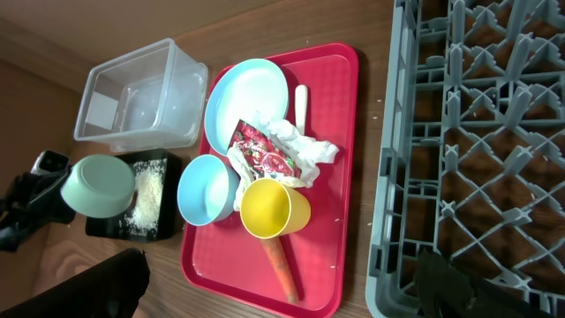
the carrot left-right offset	left by 9 mm
